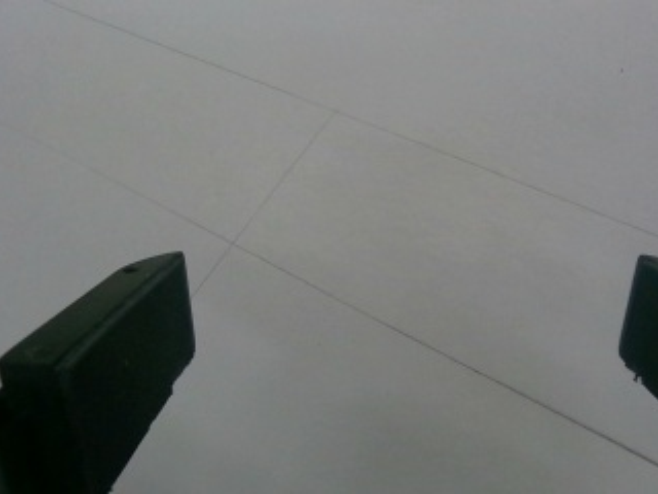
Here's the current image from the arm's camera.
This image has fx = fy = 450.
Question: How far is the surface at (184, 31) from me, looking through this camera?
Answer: 0.292 m

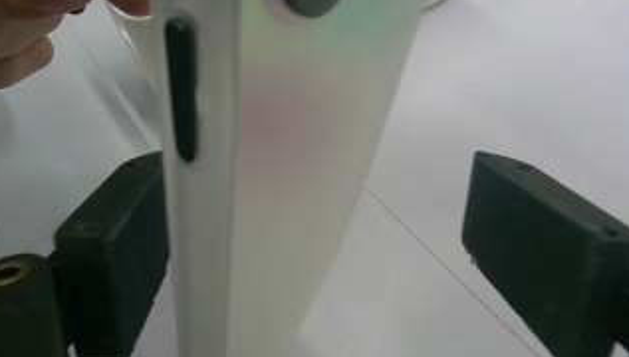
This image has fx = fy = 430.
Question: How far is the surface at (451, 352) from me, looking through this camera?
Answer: 0.202 m

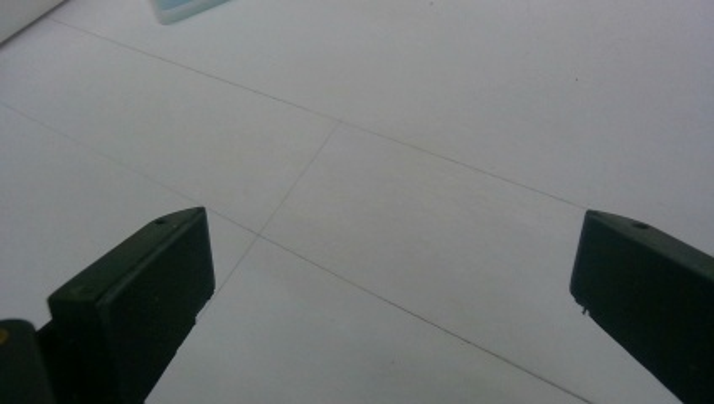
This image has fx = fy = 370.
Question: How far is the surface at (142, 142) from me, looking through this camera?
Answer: 0.253 m

